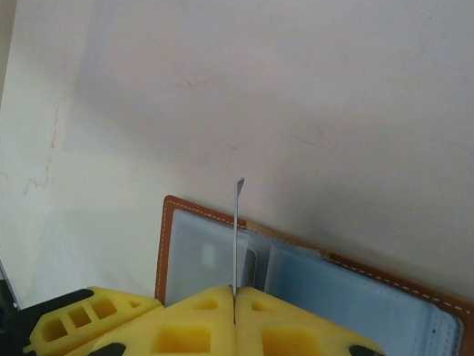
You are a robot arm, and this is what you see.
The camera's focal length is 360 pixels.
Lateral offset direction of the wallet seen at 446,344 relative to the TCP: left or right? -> right
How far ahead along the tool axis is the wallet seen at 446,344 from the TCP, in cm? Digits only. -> 0.5
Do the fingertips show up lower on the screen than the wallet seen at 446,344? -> no
